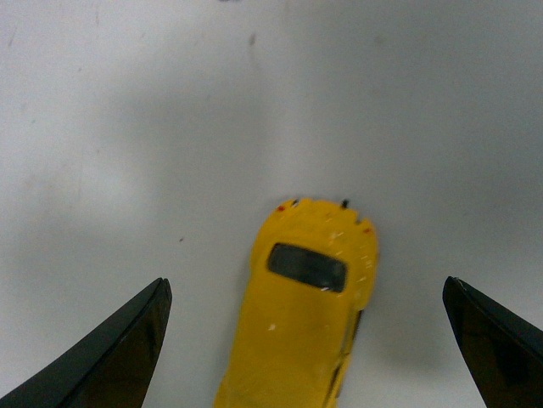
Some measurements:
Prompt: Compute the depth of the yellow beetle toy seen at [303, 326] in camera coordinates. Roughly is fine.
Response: approx. 0.10m

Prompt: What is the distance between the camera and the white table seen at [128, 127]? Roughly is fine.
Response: approx. 0.16m

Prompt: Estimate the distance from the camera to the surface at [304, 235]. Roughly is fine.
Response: approx. 0.11m

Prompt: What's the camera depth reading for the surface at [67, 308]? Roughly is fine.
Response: approx. 0.17m

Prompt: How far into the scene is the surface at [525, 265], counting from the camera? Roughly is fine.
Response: approx. 0.12m

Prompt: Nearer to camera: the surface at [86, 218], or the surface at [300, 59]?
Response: the surface at [300, 59]

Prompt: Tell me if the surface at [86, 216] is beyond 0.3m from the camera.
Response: nope

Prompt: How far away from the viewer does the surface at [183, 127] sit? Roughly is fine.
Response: approx. 0.15m

